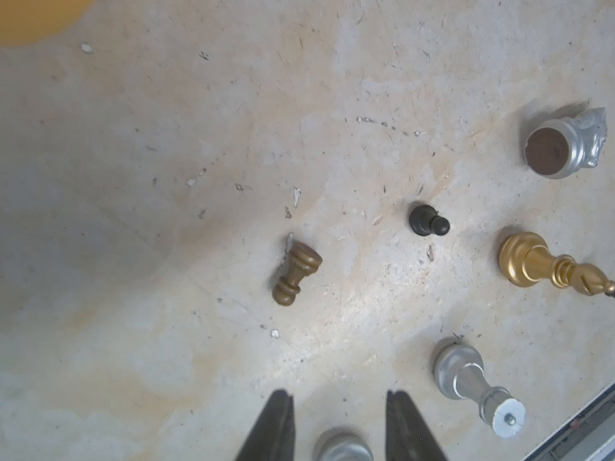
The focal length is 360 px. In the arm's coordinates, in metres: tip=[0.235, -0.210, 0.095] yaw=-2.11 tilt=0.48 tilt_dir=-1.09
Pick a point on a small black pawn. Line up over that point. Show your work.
Small black pawn: at (429, 223)
Where the gripper would land: (284, 300)
Error right in the image: about 0.068 m
Error up in the image: about 0.032 m
Image right, in the arm's axes = (cos(yaw), sin(yaw)) = (cos(-2.11), sin(-2.11)) = (-0.513, -0.858)
Image up, in the arm's axes = (-sin(yaw), cos(yaw)) = (0.858, -0.513)
Move = error right * image right + error up * image up = 0.068 * (-0.513, -0.858) + 0.032 * (0.858, -0.513) = (-0.007, -0.075) m
Target = tip + move = (0.235, -0.210) + (-0.007, -0.075) = (0.228, -0.285) m
Distance to move = sqrt((-0.007)^2 + (-0.075)^2) = 0.075 m
Lined up before moving (within 0.02 m)? 0.075 >= 0.02, so no
